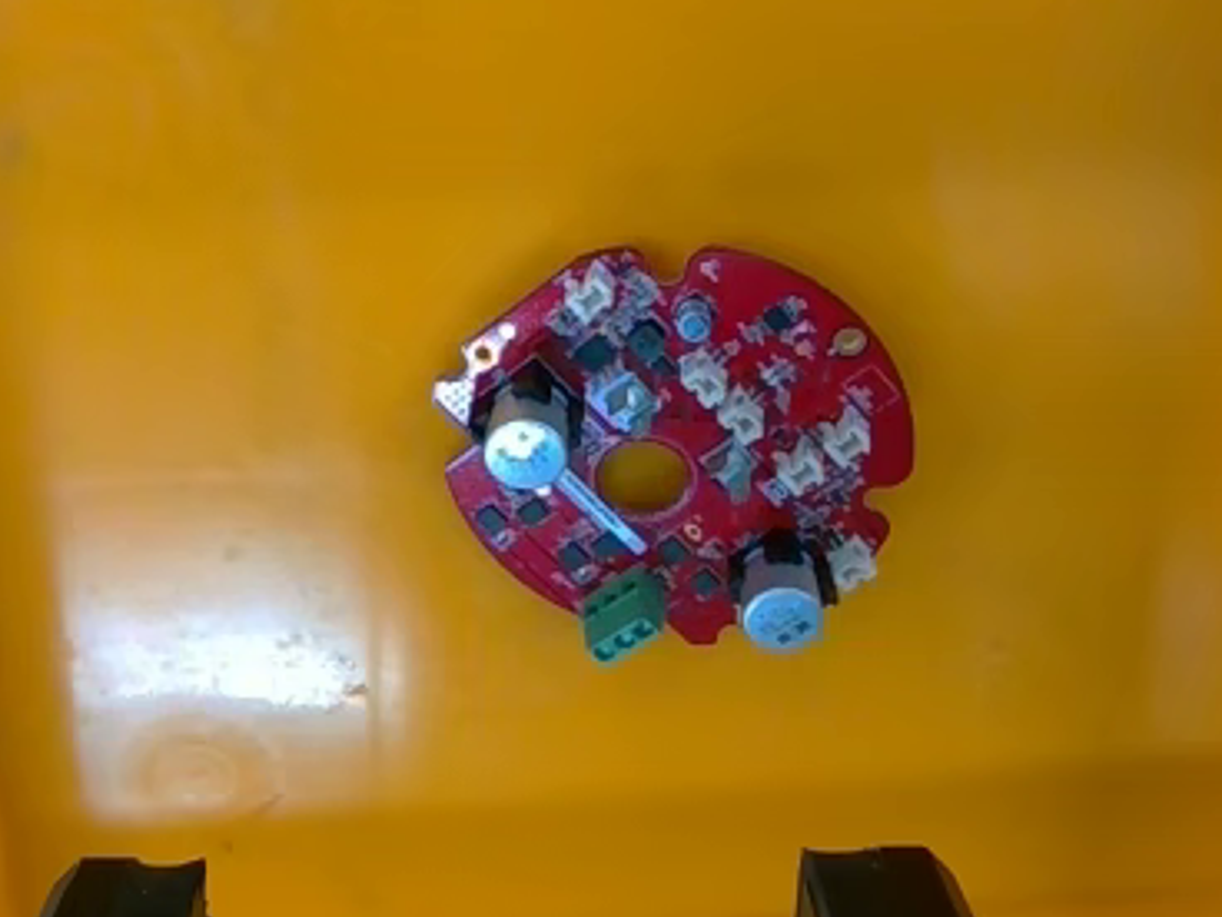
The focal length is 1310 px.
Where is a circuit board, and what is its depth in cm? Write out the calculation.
Pixel: (768, 393)
Edges: (451, 378), (876, 487)
Size in pixels = sqrt((876 - 451)**2 + (487 - 378)**2) = 439 px
Real size ~ 8.6 cm
Distance = focal length * real size / size in pixels = 1310 * 8.6 / 439 = 25.7 cm
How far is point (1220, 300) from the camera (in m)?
0.261
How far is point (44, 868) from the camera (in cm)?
30.3
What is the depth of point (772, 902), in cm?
31.6
